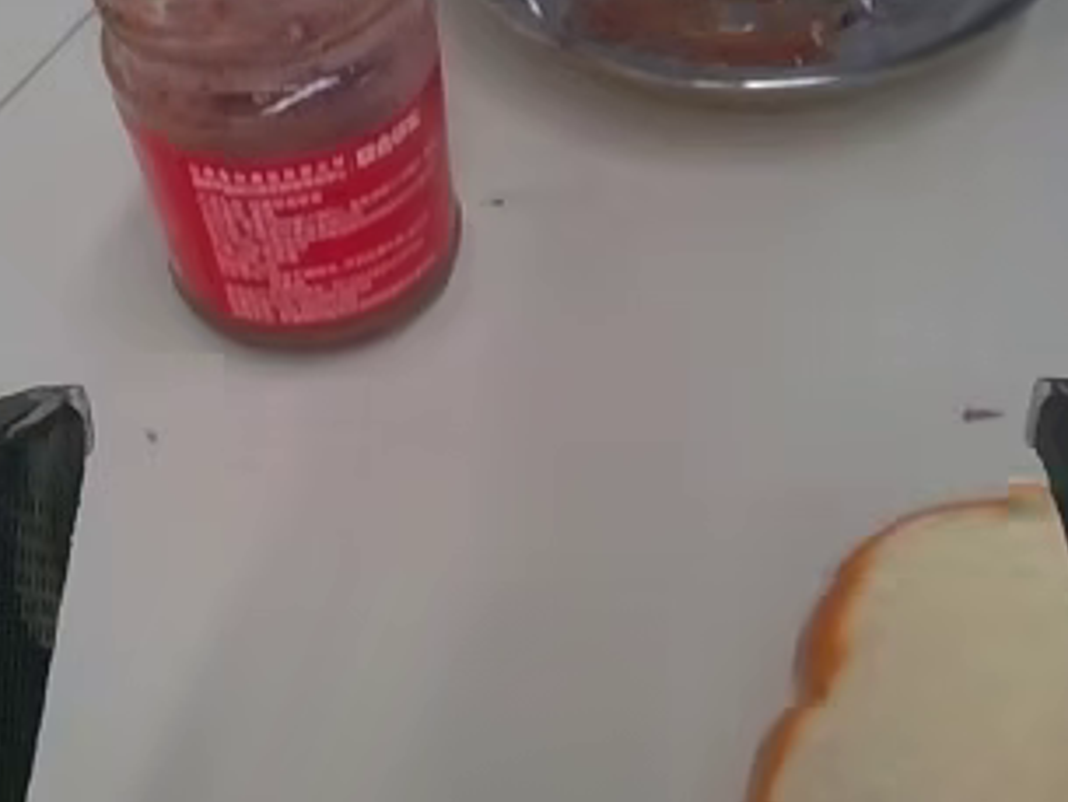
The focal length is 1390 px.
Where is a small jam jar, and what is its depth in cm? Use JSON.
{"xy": [274, 36], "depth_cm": 20.8}
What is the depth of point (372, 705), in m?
0.209
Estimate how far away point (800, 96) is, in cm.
27.3
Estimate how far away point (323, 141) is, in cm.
21.9
